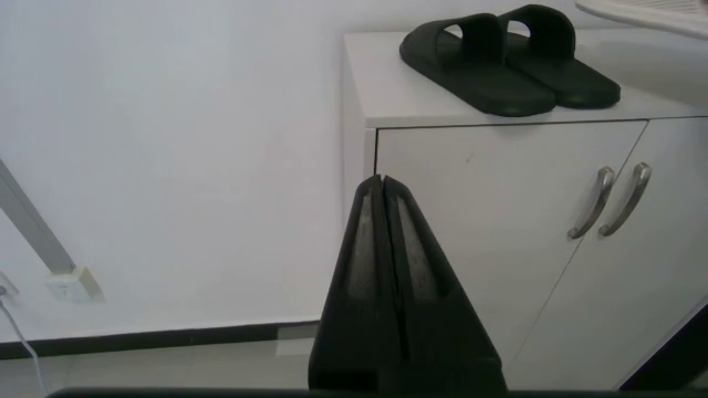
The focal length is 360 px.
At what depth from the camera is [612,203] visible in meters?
0.346

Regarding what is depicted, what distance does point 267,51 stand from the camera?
48.3cm

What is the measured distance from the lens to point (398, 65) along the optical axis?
0.344 metres

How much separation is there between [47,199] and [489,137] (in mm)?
676

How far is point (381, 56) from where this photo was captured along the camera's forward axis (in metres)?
0.372

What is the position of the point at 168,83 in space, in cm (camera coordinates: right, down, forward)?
(-25.4, -16.5, 49.3)

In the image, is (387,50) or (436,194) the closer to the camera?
(436,194)

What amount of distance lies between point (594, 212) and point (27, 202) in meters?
0.794

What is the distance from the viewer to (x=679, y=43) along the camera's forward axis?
1.415 ft

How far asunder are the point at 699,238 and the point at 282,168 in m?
0.547

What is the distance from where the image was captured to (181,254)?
26.77 inches

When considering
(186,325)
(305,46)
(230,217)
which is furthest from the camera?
(186,325)

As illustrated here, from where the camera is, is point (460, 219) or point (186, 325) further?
point (186, 325)

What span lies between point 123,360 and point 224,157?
1.961 feet

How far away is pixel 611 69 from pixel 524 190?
0.498 feet

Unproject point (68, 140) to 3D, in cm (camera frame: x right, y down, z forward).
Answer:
(-42.0, -9.1, 52.4)

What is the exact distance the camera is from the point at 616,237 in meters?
0.380

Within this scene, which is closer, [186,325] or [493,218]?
[493,218]

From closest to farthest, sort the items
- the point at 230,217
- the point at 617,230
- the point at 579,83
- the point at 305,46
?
the point at 579,83 < the point at 617,230 < the point at 305,46 < the point at 230,217

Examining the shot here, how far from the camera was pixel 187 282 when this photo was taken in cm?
72.8

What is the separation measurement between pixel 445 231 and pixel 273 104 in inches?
12.71

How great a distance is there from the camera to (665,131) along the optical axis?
11.77 inches

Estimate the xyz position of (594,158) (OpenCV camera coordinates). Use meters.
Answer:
(0.210, -0.038, 0.308)
